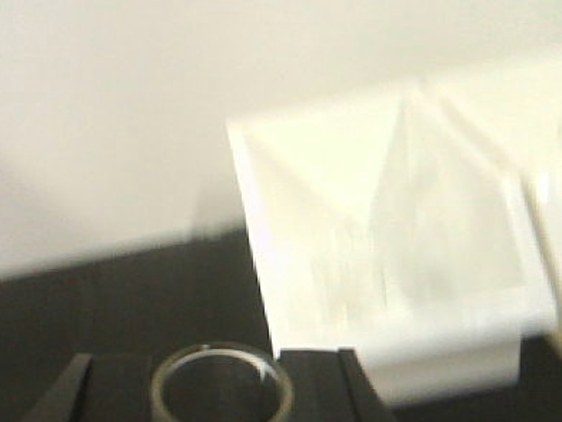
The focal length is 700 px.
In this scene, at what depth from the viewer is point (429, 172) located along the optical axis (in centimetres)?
50.8

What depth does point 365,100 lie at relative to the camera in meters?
0.57

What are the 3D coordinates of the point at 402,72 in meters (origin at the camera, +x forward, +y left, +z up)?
(0.621, -0.103, 0.118)

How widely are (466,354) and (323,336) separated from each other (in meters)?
0.09

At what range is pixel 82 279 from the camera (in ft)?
2.03

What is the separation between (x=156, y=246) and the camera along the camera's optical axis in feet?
2.14

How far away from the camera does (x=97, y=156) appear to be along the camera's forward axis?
617 millimetres

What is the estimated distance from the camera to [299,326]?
0.39 metres

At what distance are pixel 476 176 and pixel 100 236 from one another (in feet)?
1.18

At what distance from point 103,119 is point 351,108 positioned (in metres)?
0.21

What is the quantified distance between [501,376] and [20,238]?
43.4cm

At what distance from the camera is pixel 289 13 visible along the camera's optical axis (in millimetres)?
586

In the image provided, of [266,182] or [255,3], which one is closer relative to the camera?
[266,182]

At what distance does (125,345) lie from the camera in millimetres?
521

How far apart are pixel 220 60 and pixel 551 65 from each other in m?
0.26

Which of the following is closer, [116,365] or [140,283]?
[116,365]

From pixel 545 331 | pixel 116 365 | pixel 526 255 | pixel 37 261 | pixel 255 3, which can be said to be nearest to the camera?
pixel 116 365

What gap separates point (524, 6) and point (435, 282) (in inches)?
10.80

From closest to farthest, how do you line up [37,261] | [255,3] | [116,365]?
[116,365]
[255,3]
[37,261]

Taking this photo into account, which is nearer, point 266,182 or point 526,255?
point 526,255

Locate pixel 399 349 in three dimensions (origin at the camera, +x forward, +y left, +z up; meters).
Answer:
(0.385, -0.063, -0.075)

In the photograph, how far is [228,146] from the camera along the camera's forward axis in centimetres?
62.9

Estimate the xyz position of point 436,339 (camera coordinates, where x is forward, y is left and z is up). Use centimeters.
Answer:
(38.6, -8.2, -6.9)
